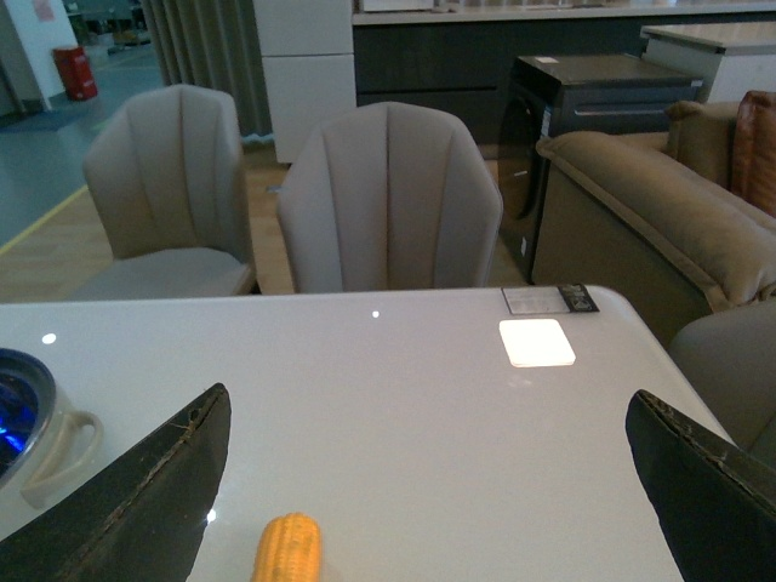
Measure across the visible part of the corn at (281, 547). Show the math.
True size ≈ 4.7 cm
Endpoints: (258, 547), (320, 547)
Apparent size = 320 − 258 = 62 px
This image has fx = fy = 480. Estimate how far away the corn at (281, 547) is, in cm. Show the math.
Distance from the camera = focal length × true size ÷ apparent size = 480 × 4.7 ÷ 62 = 36.4 cm
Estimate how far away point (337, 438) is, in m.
0.54
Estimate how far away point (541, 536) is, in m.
0.44
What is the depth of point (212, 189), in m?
1.36
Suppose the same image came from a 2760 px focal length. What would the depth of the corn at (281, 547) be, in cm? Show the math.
Distance from the camera = focal length × true size ÷ apparent size = 2760 × 4.7 ÷ 62 = 209.2 cm
